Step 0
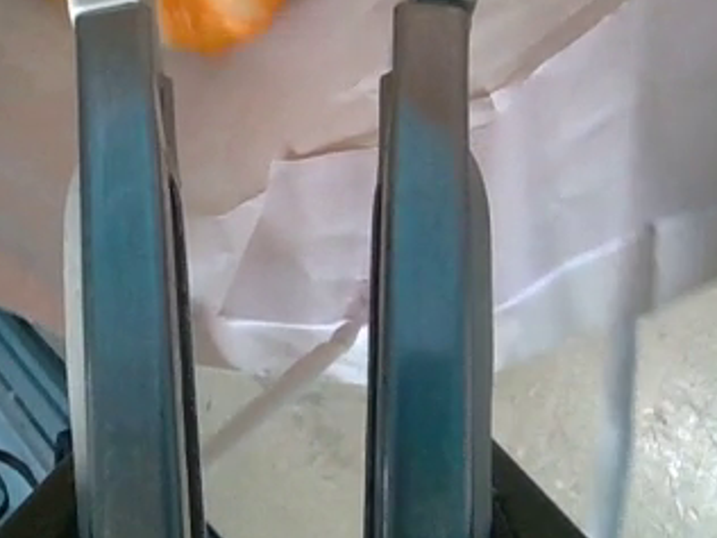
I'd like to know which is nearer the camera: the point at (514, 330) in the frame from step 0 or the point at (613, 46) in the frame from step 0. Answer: the point at (613, 46) in the frame from step 0
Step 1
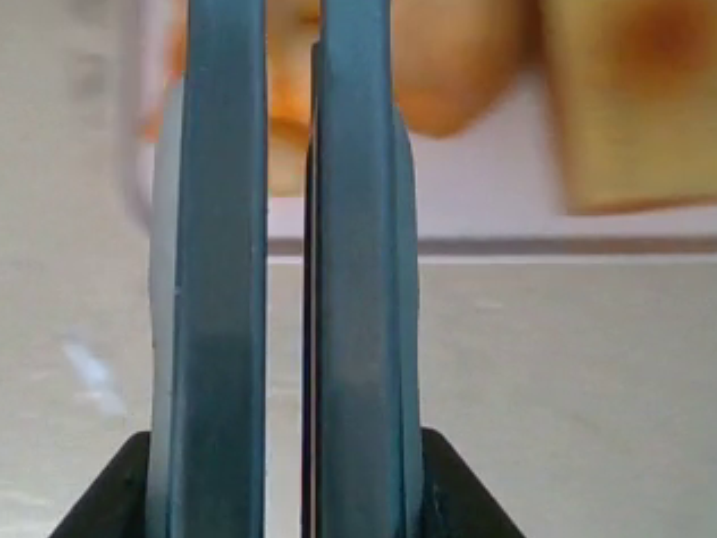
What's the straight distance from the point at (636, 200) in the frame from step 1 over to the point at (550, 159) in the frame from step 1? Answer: roughly 51 mm
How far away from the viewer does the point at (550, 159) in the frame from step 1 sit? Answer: roughly 316 mm
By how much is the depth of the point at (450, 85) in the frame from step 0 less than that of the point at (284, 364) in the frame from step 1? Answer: 240 mm
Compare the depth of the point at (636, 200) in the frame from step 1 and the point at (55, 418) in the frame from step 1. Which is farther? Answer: the point at (55, 418) in the frame from step 1
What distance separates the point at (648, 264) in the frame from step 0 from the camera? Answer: roughly 253 mm
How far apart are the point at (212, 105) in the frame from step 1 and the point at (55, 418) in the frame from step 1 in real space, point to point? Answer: roughly 277 mm
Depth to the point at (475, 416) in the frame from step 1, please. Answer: roughly 318 mm
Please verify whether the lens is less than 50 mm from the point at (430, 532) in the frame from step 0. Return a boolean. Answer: false
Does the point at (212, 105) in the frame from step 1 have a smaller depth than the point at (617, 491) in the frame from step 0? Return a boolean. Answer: true
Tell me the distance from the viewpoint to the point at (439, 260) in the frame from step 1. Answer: roughly 317 mm
